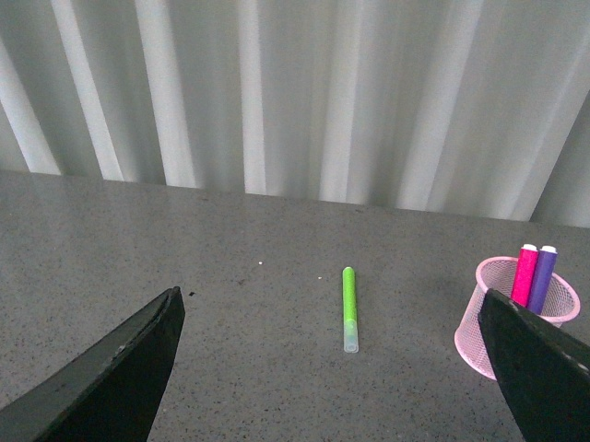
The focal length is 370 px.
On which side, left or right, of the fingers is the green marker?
right
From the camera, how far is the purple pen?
13.9 inches
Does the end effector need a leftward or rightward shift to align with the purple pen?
right
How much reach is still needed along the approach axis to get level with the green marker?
11.0 inches
